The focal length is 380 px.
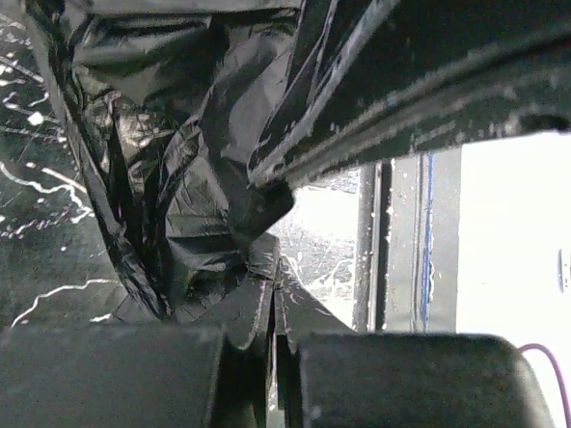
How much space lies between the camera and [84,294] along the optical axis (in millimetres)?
220

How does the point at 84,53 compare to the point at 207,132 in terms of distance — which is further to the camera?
the point at 207,132

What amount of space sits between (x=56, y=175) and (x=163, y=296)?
11.9 cm

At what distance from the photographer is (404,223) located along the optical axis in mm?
388

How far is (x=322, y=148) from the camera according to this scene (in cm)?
8.4

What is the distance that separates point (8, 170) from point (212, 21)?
0.503 ft

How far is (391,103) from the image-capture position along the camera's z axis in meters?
0.065

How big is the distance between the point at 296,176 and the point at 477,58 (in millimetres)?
55

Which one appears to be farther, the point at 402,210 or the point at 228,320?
the point at 402,210

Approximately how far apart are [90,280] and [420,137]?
21.5 cm

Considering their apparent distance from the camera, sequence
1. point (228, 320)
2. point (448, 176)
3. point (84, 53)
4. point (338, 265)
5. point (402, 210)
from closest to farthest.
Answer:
1. point (228, 320)
2. point (84, 53)
3. point (338, 265)
4. point (402, 210)
5. point (448, 176)

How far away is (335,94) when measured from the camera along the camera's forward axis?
0.226ft

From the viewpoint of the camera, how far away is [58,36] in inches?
4.52

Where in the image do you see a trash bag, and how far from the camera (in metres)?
[180,175], 0.149 metres

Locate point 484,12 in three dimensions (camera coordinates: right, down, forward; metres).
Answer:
(0.024, -0.024, 0.045)

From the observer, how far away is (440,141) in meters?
0.069

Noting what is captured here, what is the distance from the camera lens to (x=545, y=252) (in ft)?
1.870

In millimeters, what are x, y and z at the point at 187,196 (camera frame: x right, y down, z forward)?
(-38, -7, 147)
